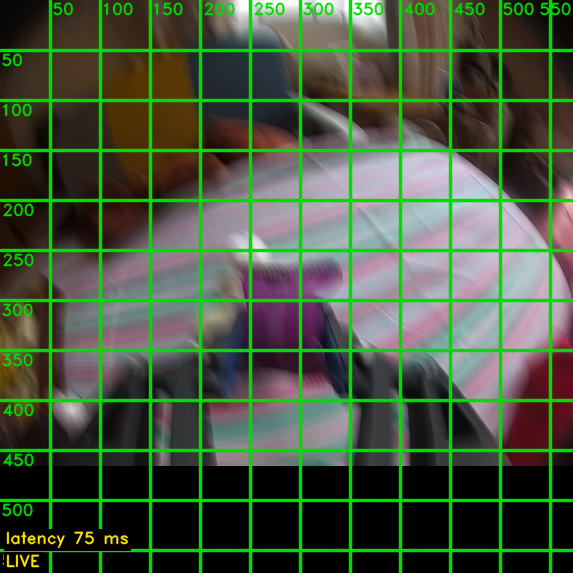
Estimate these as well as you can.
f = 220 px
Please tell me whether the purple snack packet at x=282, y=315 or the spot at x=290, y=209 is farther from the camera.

spot at x=290, y=209

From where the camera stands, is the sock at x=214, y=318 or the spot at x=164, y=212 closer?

sock at x=214, y=318

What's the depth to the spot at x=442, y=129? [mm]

987

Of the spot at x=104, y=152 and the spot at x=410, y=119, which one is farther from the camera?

spot at x=410, y=119

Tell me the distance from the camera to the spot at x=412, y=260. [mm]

230

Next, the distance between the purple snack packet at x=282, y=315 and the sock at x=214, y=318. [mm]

89

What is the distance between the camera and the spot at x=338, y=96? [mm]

721

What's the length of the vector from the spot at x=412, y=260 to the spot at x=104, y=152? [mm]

1062

